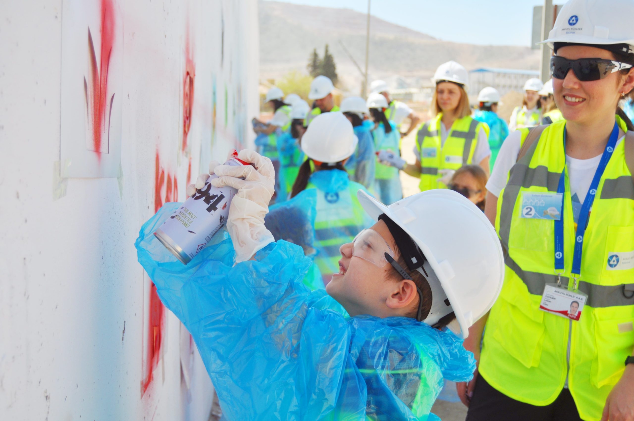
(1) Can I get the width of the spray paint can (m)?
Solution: 0.06 m
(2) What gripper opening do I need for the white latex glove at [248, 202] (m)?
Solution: 0.08 m
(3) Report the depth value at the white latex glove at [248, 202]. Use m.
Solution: 1.17 m
